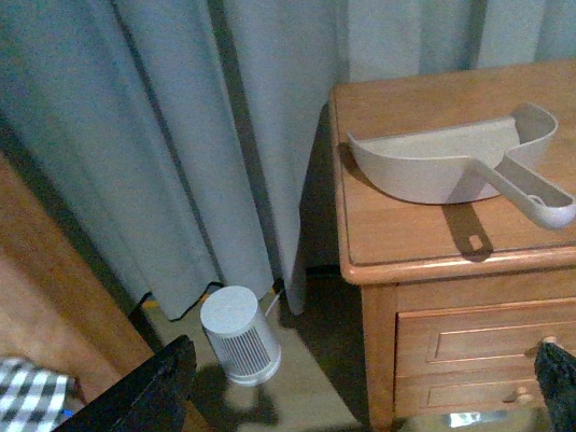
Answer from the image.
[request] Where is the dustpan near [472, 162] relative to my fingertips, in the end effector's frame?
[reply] right by 4.9 inches; down by 1.8 inches; forward by 12.1 inches
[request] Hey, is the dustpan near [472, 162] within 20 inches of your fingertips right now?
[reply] yes
